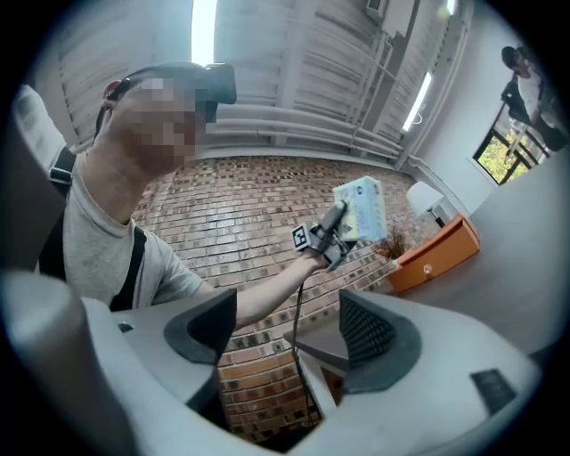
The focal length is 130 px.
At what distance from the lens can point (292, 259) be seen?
74.3cm

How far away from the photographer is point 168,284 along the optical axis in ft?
0.71

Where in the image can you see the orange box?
[436, 255]

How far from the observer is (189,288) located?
0.797 feet

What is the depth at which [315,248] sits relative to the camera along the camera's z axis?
0.976 ft

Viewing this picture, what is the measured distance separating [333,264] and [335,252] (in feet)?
0.09

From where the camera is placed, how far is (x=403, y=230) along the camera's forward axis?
1.08m

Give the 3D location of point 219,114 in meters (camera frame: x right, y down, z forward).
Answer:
(-0.640, -1.081, 0.999)

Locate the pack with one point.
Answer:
[362, 207]

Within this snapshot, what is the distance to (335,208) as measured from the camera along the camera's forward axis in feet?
0.90

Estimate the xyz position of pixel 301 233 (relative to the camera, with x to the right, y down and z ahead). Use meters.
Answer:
(0.038, 0.018, 0.324)

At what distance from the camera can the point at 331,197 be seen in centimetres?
111.7

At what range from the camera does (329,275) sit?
73.7 cm
